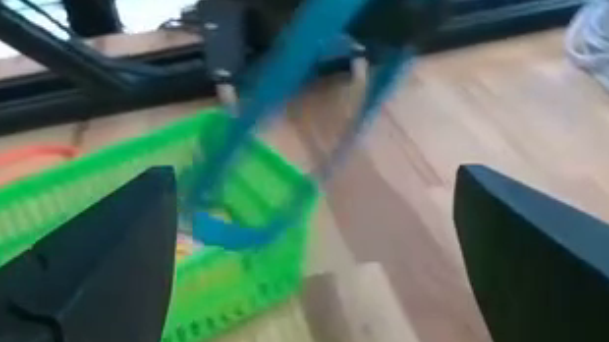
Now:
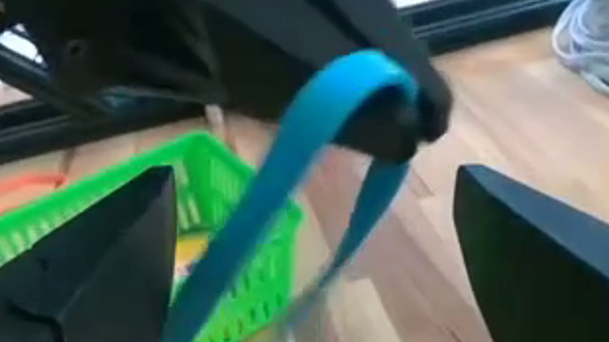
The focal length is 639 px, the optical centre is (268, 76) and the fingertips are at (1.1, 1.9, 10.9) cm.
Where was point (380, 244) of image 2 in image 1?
[391, 229]
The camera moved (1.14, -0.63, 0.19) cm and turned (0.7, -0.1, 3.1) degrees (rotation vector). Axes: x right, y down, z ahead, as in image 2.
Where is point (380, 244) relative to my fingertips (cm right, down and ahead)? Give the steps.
Match in image 1: (391, 229)
Lens distortion: small
Without the rotation = (391, 229) rotated by (-0.7, 0.1, -3.1) degrees = (401, 230)
Shift in x = 401 - 380 = 21 px
Pixels from centre = 401 - 268 = 133 px
Depth = (focal length × move right - pixels from centre × move ahead) / shift = (639 × 1.14 - 133 × 0.19) / 21 = (728.46 - 25.27) / 21 = 703.19 / 21 = 33.5 cm
Right of the camera = (x - centre x) × depth / focal length = (380 - 268) × 33.5 / 639 = 5.9 cm
Down from the camera = (y - centre y) × depth / focal length = (244 - 76) × 33.5 / 639 = 8.8 cm
From the fingertips = (right, down, depth) - fingertips = (5.9, 8.8, 33.5) - (1.1, 1.9, 10.9) = (4.8, 6.9, 22.6) cm
Is that point where the fingertips would close? no
